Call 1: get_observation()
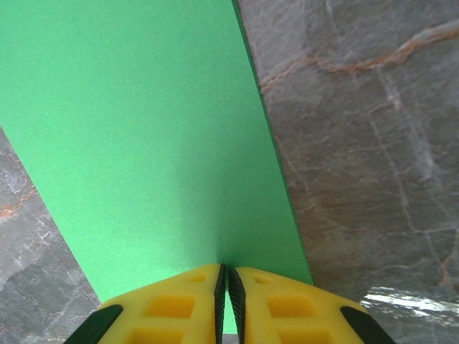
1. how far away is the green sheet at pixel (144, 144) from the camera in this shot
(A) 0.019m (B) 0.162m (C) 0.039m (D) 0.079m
D
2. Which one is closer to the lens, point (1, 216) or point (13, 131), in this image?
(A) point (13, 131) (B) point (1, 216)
A
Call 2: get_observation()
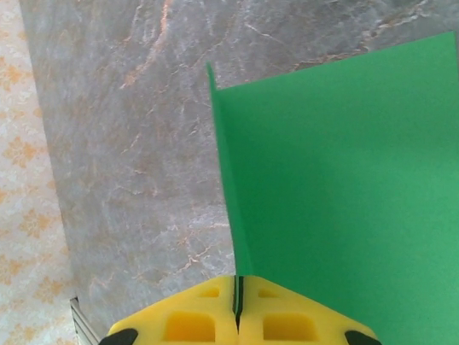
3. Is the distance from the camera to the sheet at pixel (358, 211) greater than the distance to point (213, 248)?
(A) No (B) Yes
A
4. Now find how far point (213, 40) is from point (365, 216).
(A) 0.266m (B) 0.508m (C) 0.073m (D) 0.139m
D
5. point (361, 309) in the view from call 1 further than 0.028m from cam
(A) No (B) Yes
B
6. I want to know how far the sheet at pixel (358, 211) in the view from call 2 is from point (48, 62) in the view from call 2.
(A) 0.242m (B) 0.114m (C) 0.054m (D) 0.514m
D
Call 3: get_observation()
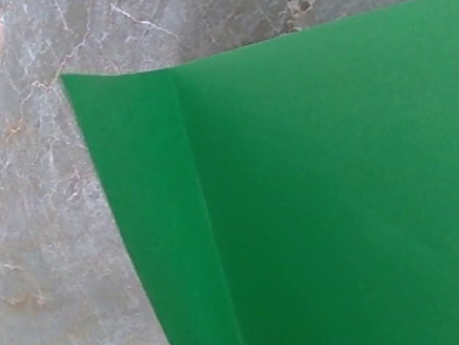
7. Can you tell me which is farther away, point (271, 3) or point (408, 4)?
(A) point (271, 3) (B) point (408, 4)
A
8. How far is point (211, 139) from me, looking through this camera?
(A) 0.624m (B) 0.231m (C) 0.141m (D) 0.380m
C
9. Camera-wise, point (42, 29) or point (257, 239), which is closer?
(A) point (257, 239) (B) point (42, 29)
A
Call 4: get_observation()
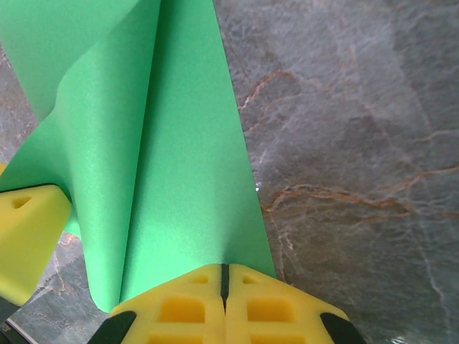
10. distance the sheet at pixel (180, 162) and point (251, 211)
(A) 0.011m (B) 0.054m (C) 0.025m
C
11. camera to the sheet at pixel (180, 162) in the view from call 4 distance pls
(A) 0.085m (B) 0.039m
A
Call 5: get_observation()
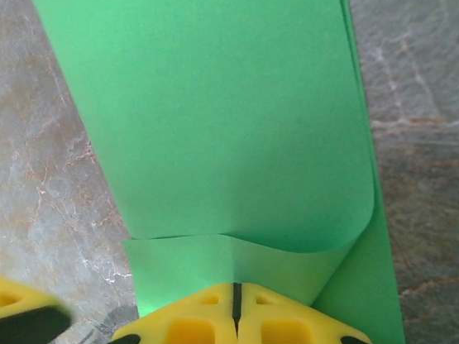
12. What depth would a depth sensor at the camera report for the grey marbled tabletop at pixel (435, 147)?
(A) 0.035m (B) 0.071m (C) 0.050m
C
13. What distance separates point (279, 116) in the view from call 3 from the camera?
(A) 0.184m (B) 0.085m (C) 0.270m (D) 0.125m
D
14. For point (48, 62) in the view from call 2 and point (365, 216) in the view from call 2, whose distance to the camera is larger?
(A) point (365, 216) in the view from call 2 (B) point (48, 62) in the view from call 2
B
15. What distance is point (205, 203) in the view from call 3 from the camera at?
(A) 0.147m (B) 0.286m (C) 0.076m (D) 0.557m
A
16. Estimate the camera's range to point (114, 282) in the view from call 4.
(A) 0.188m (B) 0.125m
B
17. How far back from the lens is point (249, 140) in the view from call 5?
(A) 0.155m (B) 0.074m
B
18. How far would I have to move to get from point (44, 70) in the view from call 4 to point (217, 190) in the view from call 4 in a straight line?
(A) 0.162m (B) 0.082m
B
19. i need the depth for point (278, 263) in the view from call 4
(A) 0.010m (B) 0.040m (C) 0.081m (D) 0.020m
C
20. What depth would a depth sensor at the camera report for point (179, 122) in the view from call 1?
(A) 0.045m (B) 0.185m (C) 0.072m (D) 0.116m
C
